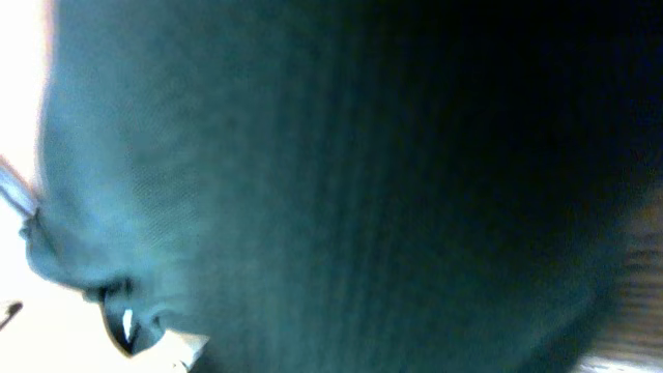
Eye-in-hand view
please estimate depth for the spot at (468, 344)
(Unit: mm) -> Approx. 78 millimeters
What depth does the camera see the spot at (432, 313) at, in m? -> Approx. 0.08 meters
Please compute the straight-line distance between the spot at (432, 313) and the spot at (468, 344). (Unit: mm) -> Approx. 12 millimeters
